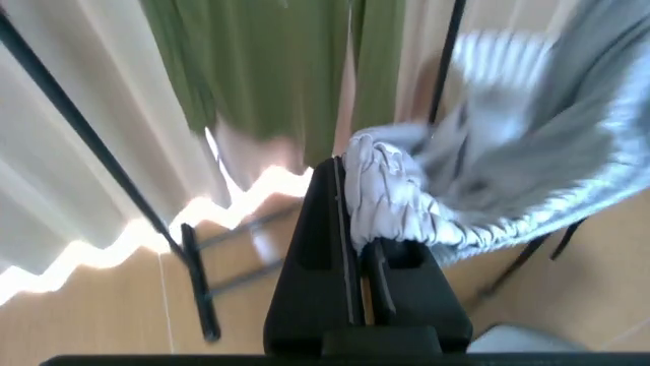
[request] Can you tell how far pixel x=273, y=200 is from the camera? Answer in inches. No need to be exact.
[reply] The depth is 45 inches.
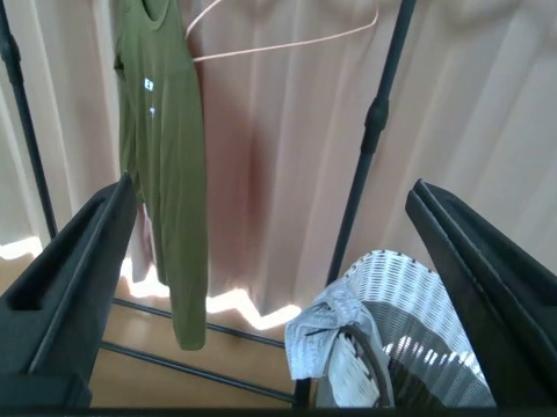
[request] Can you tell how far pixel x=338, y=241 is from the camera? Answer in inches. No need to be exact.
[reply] The depth is 37 inches.
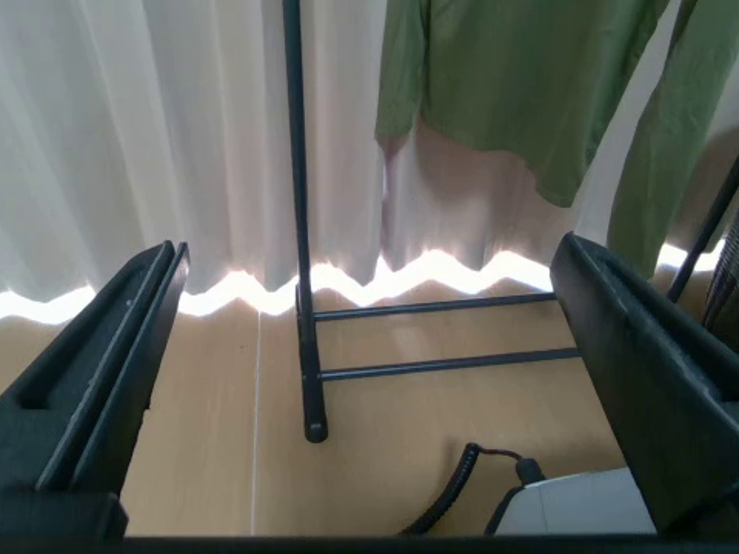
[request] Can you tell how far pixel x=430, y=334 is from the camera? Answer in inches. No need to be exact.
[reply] The depth is 42 inches.
